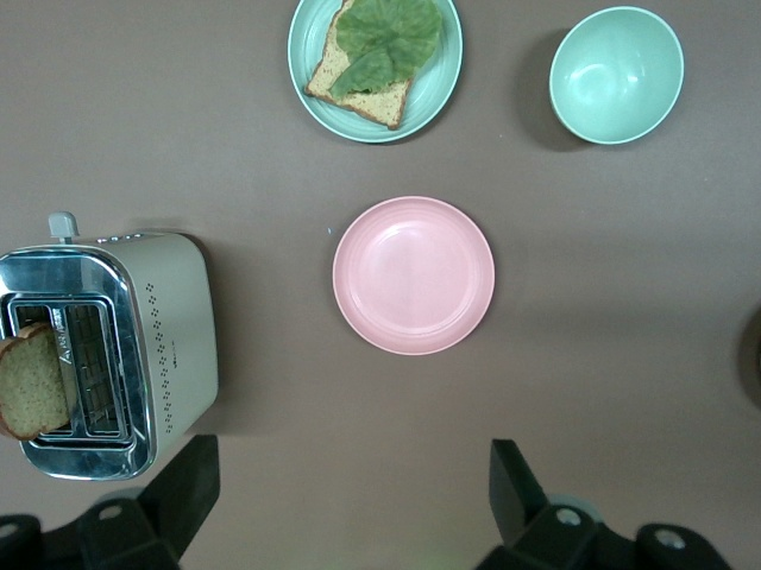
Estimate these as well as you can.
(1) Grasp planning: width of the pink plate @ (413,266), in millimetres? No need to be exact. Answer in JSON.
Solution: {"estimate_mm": 201}
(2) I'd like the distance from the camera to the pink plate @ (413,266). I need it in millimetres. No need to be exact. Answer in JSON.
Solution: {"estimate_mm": 586}
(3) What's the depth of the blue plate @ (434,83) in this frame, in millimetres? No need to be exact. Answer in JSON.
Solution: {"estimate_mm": 535}
